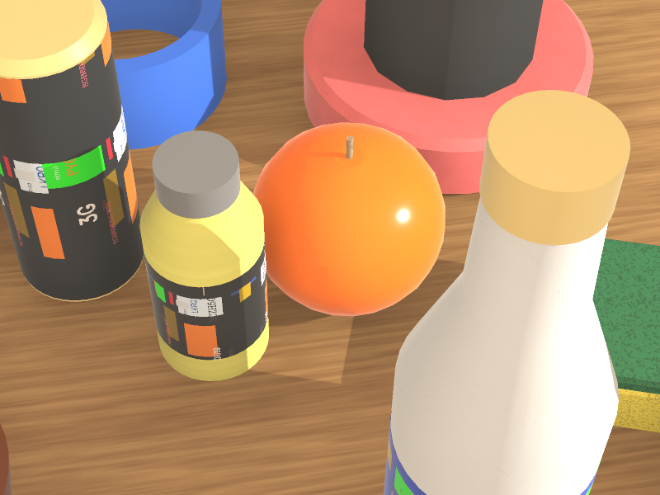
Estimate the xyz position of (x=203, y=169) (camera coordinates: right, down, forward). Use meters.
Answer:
(-0.044, -0.027, 0.430)

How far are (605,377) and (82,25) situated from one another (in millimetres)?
222

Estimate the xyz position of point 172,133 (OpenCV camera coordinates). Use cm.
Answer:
(-7.3, -5.3, 57.9)

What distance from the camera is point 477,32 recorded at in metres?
0.523

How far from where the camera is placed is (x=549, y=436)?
0.310 metres

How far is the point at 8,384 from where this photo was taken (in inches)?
19.53

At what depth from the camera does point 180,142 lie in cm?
43.8

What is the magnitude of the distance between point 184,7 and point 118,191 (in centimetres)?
15.6

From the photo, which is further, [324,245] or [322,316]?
[322,316]

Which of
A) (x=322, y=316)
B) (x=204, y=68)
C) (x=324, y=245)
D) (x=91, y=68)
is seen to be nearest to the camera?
(x=91, y=68)

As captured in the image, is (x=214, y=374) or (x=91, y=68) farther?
(x=214, y=374)

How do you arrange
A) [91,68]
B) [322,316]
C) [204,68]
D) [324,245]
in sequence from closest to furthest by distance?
[91,68] < [324,245] < [322,316] < [204,68]

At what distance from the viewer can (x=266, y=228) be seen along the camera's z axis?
48.2cm

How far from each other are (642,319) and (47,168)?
0.231 meters

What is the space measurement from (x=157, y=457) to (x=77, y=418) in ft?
0.122

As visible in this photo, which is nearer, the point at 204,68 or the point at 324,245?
the point at 324,245

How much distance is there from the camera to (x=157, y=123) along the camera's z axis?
1.869 ft

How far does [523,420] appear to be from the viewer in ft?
1.003

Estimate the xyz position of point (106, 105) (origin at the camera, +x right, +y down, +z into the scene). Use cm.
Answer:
(-8.1, -5.2, 45.2)

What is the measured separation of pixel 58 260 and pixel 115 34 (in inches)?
6.86

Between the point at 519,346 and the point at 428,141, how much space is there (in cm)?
25.2

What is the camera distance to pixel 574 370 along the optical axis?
0.993ft

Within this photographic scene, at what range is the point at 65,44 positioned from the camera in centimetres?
42.4
